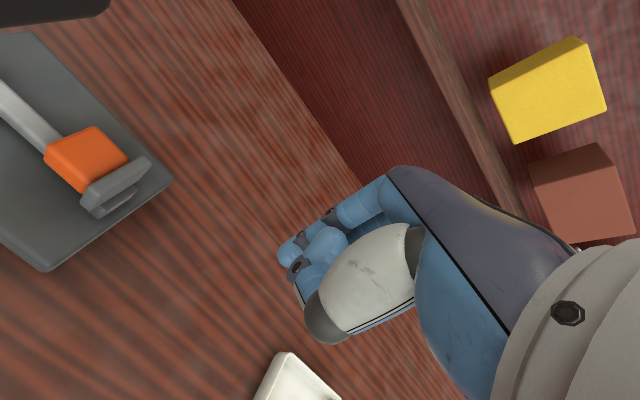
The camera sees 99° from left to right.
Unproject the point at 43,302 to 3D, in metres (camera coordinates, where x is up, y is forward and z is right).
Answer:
(-0.080, 0.214, -0.215)

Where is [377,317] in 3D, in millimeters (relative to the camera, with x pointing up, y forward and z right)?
(-35, 82, 17)

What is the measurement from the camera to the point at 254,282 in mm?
352

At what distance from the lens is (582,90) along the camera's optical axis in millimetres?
731

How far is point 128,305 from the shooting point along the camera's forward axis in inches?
9.90

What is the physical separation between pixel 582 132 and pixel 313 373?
4.292 ft

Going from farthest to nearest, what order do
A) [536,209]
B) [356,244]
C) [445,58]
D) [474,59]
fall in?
1. [536,209]
2. [474,59]
3. [445,58]
4. [356,244]

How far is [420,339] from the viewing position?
1.988 ft

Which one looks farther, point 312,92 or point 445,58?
point 312,92

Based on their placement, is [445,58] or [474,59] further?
[474,59]

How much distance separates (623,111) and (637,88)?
0.255ft

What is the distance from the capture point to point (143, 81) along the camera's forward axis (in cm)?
32.6

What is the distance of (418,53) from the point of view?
108.7cm

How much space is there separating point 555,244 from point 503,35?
1.224 meters

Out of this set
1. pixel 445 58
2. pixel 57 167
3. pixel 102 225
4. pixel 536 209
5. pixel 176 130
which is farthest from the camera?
pixel 536 209

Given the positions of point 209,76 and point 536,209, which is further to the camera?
point 536,209

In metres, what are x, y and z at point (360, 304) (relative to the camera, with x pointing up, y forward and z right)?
(-0.031, 0.081, 0.012)

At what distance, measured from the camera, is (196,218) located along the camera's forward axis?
0.322 meters

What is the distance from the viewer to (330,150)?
574 millimetres

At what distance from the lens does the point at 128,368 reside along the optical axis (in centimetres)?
23.8

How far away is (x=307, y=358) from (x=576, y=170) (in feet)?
3.265

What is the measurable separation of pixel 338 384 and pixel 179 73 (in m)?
0.489

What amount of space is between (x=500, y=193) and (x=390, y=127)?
0.578 metres
